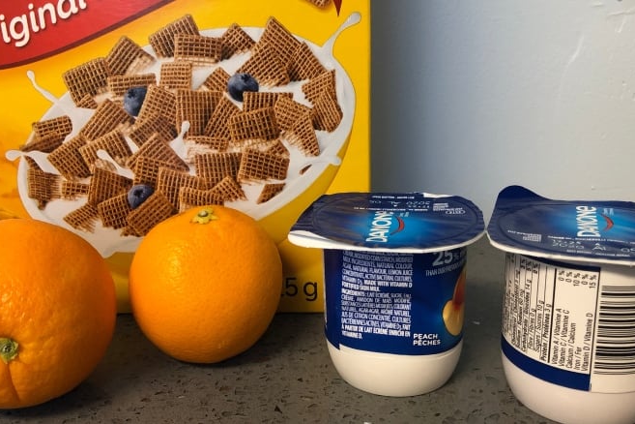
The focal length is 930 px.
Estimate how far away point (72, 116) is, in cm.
41.6
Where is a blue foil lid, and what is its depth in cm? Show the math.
Location: (389, 222)
Edge pixels: (292, 227), (483, 222)
Size in the image = √((483 − 292)² + (227 − 222)²) = 191 px
Physical size ≈ 7.2 cm
Distance = focal length × physical size / size in the image = 930 × 7.2 / 191 = 35.1 cm
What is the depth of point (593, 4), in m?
0.451
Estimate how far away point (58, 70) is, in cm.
41.1
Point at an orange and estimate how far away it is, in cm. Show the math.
Location: (206, 285)
Edge pixels: (159, 347), (252, 219)
Size in the image = √((252 − 159)² + (347 − 219)²) = 158 px
Physical size ≈ 6.2 cm
Distance = focal length × physical size / size in the image = 930 × 6.2 / 158 = 36.5 cm
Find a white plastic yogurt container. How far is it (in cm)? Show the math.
Location: (392, 286)
Edge pixels: (383, 195), (402, 396)
Size in the image = √((402 − 383)² + (396 − 195)²) = 202 px
Physical size ≈ 7.5 cm
Distance = focal length × physical size / size in the image = 930 × 7.5 / 202 = 34.5 cm
